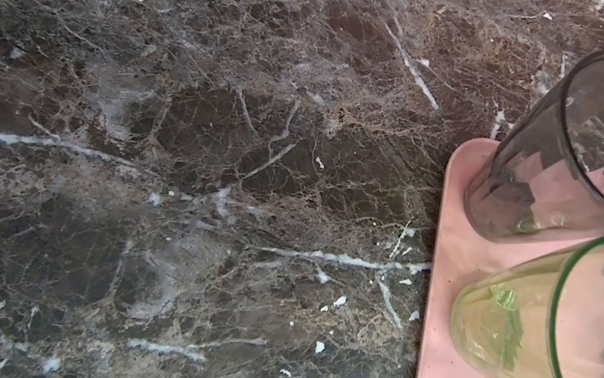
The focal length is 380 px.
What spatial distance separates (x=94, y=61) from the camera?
316 mm

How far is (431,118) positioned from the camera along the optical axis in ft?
0.996

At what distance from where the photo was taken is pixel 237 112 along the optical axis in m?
0.306

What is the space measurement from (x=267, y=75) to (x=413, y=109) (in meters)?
0.119

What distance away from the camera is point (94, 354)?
10.52 inches

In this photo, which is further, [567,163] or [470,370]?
[470,370]

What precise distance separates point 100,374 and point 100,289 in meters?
0.048

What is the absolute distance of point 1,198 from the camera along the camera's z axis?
292 mm

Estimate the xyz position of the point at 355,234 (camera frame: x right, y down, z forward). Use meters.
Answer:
(0.041, 0.031, 0.282)

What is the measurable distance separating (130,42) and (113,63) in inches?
0.77

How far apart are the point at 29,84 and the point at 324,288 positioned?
243mm

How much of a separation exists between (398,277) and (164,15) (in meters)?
0.260

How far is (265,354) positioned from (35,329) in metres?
0.136

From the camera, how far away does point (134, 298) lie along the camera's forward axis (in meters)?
0.275

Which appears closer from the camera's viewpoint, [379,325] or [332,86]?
[379,325]

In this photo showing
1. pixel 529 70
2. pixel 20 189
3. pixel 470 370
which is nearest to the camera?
pixel 470 370

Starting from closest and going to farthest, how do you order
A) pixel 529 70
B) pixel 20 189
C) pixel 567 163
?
1. pixel 567 163
2. pixel 20 189
3. pixel 529 70

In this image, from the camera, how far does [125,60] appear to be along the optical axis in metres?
0.316

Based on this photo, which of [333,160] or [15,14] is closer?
[333,160]

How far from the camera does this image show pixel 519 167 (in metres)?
0.189

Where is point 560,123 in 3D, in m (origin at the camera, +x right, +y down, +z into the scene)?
(0.113, -0.027, 0.148)

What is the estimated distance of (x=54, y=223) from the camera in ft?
0.943

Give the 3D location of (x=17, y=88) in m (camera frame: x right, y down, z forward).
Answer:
(-0.188, -0.065, 0.310)
